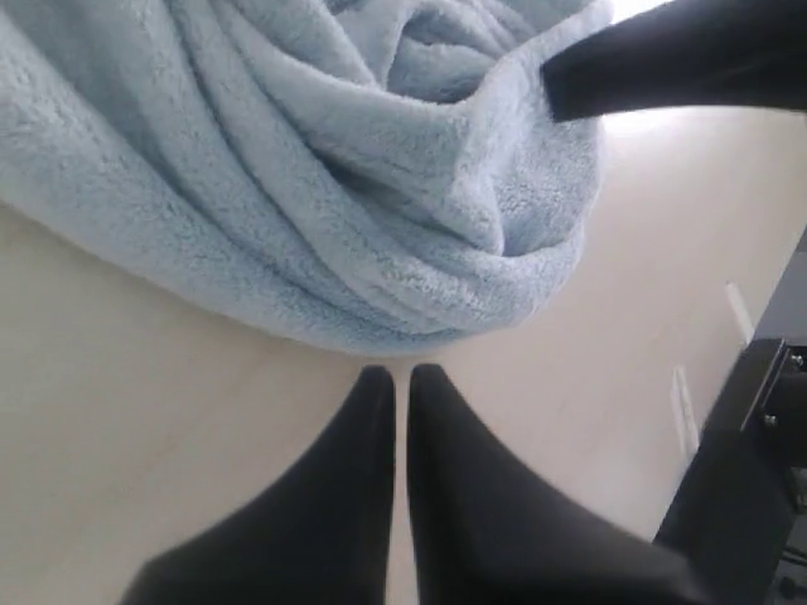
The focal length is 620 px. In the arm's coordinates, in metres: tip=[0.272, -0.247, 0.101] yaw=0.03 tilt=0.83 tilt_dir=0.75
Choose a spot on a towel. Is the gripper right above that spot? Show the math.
Towel: at (346, 175)
Where the gripper would land: (189, 410)
Offset right in the picture: about 0.031 m
Offset up in the picture: about 0.076 m
Picture right, in the arm's axes = (cos(yaw), sin(yaw)) = (cos(0.03), sin(0.03)) = (1.000, 0.030)
Picture up, in the arm's axes = (-sin(yaw), cos(yaw)) = (-0.030, 1.000)
Move = offset right * picture right + offset up * picture up = 0.031 * (1.000, 0.030) + 0.076 * (-0.030, 1.000) = (0.029, 0.077) m
Goal = tip + move = (0.272, -0.247) + (0.029, 0.077) = (0.301, -0.170) m
Distance to move = sqrt(0.029^2 + 0.077^2) = 0.082 m
Lined up (within 0.02 m)? 0.082 >= 0.02, so no
